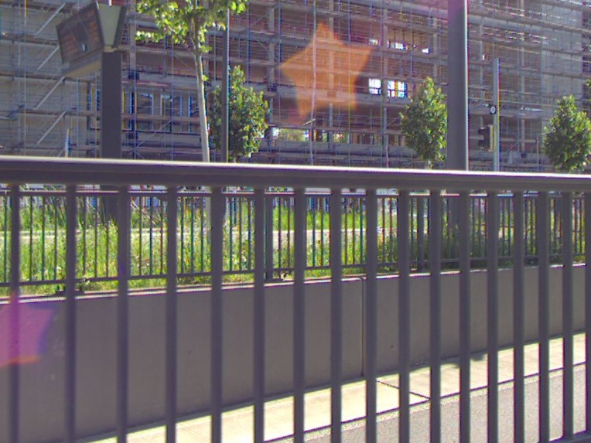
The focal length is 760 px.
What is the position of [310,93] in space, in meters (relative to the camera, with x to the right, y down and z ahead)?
(0.97, -8.69, 53.80)

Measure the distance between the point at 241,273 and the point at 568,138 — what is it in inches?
1336

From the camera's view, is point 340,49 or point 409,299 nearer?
point 409,299

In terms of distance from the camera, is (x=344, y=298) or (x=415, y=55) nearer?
(x=344, y=298)

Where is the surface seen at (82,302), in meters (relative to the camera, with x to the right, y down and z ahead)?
(-2.12, 0.78, 7.41)

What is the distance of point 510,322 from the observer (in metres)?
11.4

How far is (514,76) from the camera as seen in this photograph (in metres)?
70.0

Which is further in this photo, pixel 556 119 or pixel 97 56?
pixel 556 119

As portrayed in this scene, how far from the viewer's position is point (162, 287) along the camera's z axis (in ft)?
26.1

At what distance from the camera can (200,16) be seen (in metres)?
9.69

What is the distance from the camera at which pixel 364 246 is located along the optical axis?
2164mm

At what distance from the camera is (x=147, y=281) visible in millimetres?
8442

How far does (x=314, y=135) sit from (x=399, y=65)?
9221 millimetres

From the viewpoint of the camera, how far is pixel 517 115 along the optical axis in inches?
2759

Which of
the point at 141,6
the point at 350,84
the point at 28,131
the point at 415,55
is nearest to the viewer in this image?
the point at 141,6

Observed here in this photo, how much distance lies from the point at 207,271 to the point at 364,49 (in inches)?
2066

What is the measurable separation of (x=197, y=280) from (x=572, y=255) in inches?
243

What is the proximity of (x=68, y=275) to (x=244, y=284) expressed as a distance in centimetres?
201

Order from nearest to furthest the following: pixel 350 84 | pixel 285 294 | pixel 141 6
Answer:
1. pixel 285 294
2. pixel 141 6
3. pixel 350 84

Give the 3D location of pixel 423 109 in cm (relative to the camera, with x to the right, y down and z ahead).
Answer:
(539, -463, 3340)

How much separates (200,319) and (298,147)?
155 ft

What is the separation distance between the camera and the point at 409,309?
400 inches

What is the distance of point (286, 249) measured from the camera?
1.99 metres
